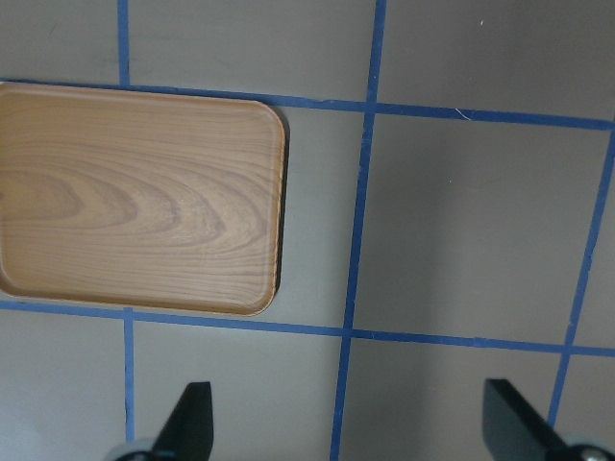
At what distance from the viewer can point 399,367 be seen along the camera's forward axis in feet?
1.64

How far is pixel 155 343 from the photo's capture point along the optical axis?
50.2 centimetres

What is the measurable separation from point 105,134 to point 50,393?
1.021 ft

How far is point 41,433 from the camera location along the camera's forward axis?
533 millimetres

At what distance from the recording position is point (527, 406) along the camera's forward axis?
4.94 inches

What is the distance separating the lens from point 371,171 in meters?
0.45

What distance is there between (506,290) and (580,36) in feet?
0.85

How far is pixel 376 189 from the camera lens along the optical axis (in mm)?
457

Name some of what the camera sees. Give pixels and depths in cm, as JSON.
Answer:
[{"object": "tray", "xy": [135, 197], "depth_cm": 46.4}]

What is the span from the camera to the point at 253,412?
519mm

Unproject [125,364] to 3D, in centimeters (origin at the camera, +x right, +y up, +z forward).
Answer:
(-21.1, -15.1, 50.9)

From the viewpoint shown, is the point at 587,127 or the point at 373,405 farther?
the point at 373,405

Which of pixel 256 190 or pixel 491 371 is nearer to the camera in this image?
pixel 256 190

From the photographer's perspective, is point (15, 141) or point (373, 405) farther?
point (373, 405)

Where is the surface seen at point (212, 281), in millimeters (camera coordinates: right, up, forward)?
(-105, -54, 482)

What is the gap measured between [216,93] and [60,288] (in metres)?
0.28

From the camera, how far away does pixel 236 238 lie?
471 mm

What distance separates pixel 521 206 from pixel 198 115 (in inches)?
13.37
